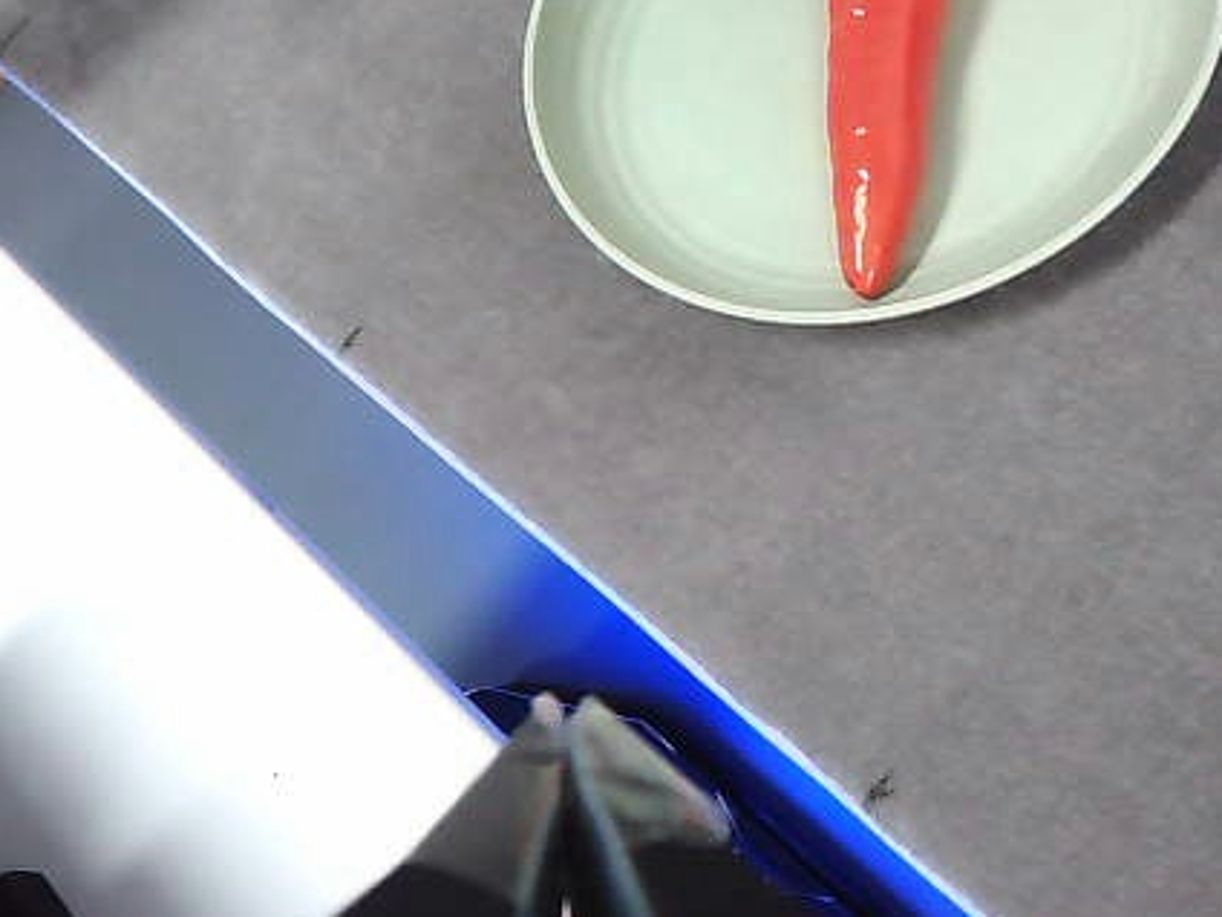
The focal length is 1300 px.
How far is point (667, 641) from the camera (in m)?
0.363
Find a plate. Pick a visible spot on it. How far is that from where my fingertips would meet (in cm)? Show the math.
Where the fingertips would meet: at (569, 742), depth ≈ 13.4 cm
Plate: at (678, 27), depth ≈ 42.1 cm
Forward = object depth - fingertip depth = 42.1 - 13.4 = 28.7 cm
Right of the fingertips ≈ 3.5 cm
Down from the fingertips ≈ -17.6 cm
Distance = √(forward² + right² + down²) = √(28.7² + 3.5² + (-17.6)²) = 33.8 cm
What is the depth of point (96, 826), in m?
0.398
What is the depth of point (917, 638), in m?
0.342
